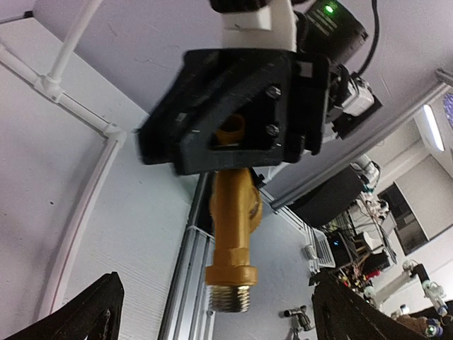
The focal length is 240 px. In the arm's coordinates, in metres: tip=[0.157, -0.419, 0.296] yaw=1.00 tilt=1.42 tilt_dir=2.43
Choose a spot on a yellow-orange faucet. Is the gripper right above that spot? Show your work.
Yellow-orange faucet: pixel (236, 203)
Going straight down, the gripper lands at: (70, 332)
Gap right in the picture ≈ 0.004 m
Gap up in the picture ≈ 0.046 m
Picture right, in the arm's axes = (cos(yaw), sin(yaw)) = (cos(1.00), sin(1.00)) = (0.540, 0.841)
Picture up, in the arm's axes = (-sin(yaw), cos(yaw)) = (-0.841, 0.540)
Move = gap right * picture right + gap up * picture up = 0.004 * (0.540, 0.841) + 0.046 * (-0.841, 0.540) = (-0.037, 0.028) m
Target = tip + move = (0.157, -0.419) + (-0.037, 0.028) = (0.120, -0.391) m
Distance to move = sqrt((-0.037)^2 + 0.028^2) = 0.046 m
Lined up (within 0.02 m)? 0.046 >= 0.02, so no
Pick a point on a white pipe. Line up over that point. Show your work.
White pipe: pixel (55, 290)
Going straight down, the gripper lands at: (70, 332)
Gap right in the picture ≈ -0.037 m
Gap up in the picture ≈ 0.049 m
Picture right, in the arm's axes = (cos(yaw), sin(yaw)) = (cos(1.00), sin(1.00)) = (0.540, 0.841)
Picture up, in the arm's axes = (-sin(yaw), cos(yaw)) = (-0.841, 0.540)
Move = gap right * picture right + gap up * picture up = -0.037 * (0.540, 0.841) + 0.049 * (-0.841, 0.540) = (-0.061, -0.005) m
Target = tip + move = (0.157, -0.419) + (-0.061, -0.005) = (0.096, -0.424) m
Distance to move = sqrt((-0.061)^2 + (-0.005)^2) = 0.061 m
Lined up before the move (within 0.02 m)? 0.061 >= 0.02, so no
